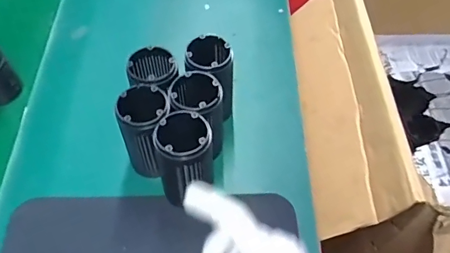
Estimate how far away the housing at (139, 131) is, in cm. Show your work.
Edges: (154, 85), (141, 175)
Physical span ≈ 9.7 cm
Span in the image = √((154 − 141)² + (175 − 85)²) = 91 px
Focal length ≈ 430 px
Depth = focal length × physical span / span in the image = 430 × 9.7 / 91 = 45.8 cm
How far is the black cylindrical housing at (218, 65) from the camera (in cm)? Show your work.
Edges: (224, 39), (224, 120)
Physical span ≈ 9.4 cm
Span in the image = 120 − 39 = 81 px
Depth = focal length × physical span / span in the image = 430 × 9.4 / 81 = 49.9 cm
